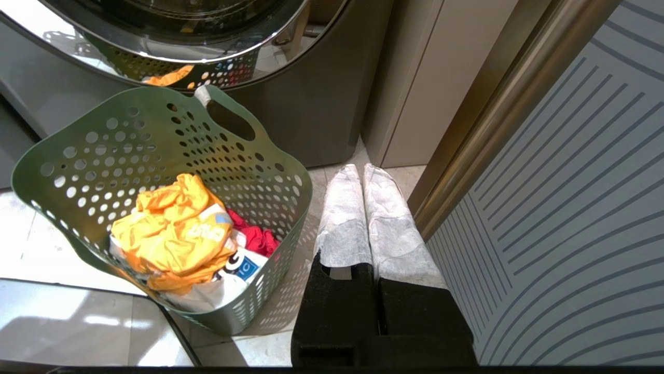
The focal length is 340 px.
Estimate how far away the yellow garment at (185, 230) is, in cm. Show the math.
Physical size ≈ 19.8 cm
Opposite edges: (128, 262), (224, 209)
Size in pixels = sqrt((224 - 128)^2 + (262 - 209)^2) = 110 px
Depth = focal length * physical size / size in pixels = 340 * 19.8 / 110 = 61.2 cm
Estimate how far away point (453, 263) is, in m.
0.41
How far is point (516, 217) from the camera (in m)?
0.29
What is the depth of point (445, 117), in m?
0.79
